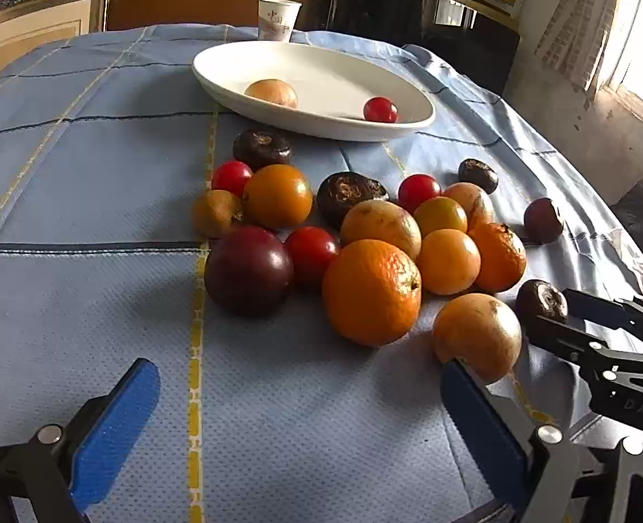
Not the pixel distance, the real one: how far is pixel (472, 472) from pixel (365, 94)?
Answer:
About 400 millimeters.
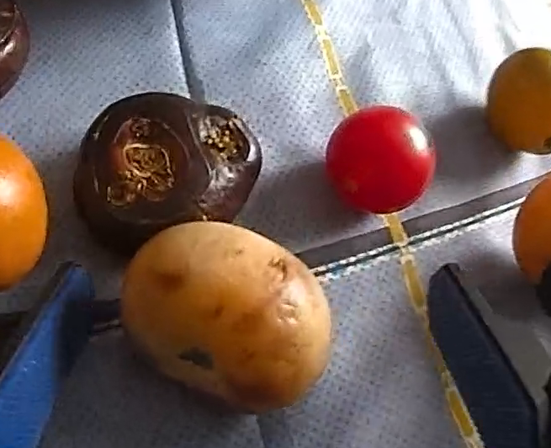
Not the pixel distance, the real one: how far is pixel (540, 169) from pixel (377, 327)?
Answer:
About 97 millimeters.
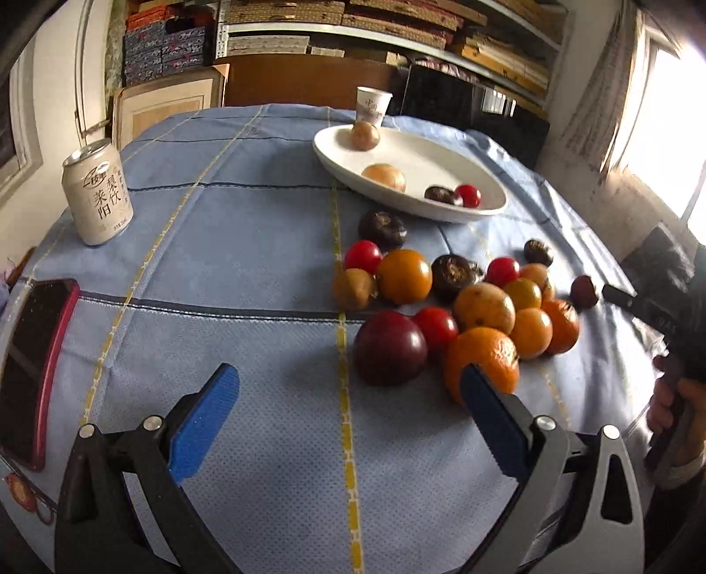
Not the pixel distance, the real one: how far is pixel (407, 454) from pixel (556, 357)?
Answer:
About 161 millimeters.
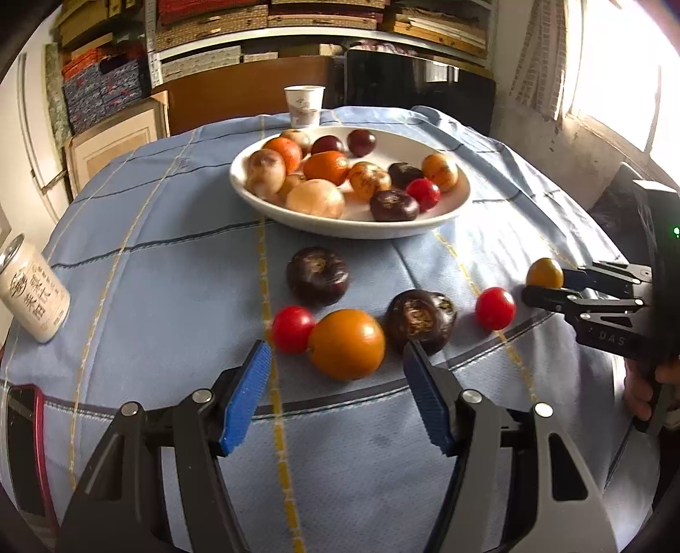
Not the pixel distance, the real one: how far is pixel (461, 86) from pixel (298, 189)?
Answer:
About 1513 millimeters.
